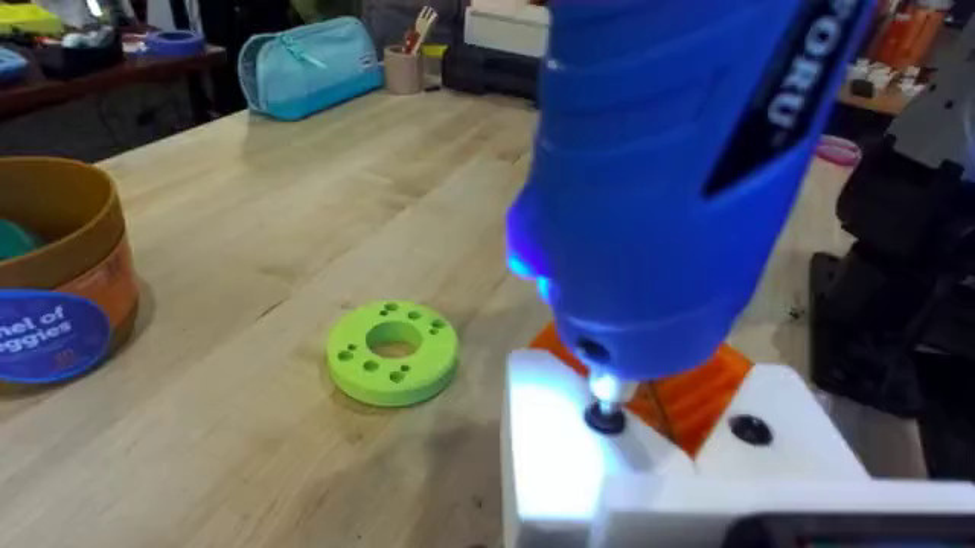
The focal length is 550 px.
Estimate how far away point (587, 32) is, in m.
0.10
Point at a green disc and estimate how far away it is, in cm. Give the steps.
Position in the image: (384, 381)
Edge pixels: (326, 353), (456, 353)
Apparent size = 456 - 326 = 130 px
Real size ≈ 8.5 cm
Distance from the camera = focal length × real size / apparent size = 550 × 8.5 / 130 = 36.0 cm
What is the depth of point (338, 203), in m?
0.56
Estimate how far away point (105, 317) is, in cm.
35.5
